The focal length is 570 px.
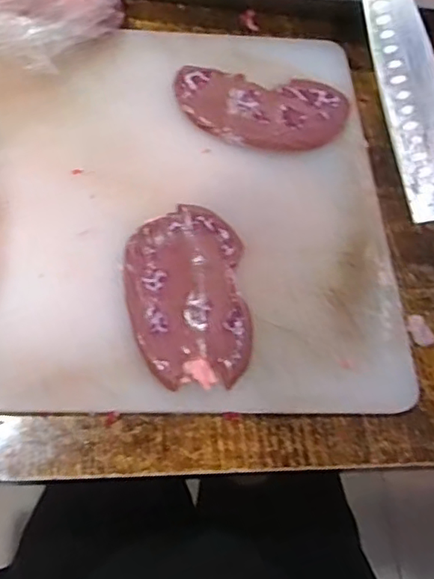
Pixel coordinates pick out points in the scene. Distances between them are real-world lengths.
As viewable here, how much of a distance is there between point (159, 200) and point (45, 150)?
87mm

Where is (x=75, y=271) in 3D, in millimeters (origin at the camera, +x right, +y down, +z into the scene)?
(-89, -11, 351)

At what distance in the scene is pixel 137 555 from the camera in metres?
0.54

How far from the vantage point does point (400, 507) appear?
110.6 centimetres

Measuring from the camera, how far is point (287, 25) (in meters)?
0.48

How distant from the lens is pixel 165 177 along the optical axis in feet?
1.28

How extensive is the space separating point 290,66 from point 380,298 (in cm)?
19.4

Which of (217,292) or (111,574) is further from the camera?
(111,574)

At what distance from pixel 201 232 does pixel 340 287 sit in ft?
0.32

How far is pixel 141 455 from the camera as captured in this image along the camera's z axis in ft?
1.11

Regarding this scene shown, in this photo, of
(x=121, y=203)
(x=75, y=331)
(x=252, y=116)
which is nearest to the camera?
(x=75, y=331)

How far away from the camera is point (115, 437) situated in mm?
338

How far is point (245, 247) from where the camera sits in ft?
1.25

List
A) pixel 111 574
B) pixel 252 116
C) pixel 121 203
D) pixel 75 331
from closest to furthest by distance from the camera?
pixel 75 331, pixel 121 203, pixel 252 116, pixel 111 574

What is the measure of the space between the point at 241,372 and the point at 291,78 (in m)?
0.23

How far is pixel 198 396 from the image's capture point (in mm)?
342

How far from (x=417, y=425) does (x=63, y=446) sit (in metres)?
0.21

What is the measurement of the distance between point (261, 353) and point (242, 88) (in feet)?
0.66

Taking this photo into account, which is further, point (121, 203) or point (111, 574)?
point (111, 574)

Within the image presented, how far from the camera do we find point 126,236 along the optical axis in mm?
364

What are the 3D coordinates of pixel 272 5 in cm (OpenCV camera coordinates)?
(4.8, -24.4, 47.6)

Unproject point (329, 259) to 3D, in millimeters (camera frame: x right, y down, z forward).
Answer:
(73, -21, 391)
